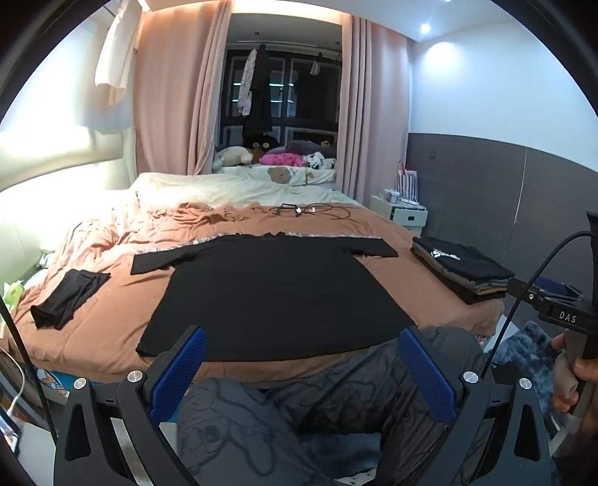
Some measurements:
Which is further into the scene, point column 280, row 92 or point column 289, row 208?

point column 280, row 92

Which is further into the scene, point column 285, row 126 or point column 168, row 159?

point column 285, row 126

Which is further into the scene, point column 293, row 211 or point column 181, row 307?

point column 293, row 211

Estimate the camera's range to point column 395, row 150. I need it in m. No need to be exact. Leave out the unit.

1.9

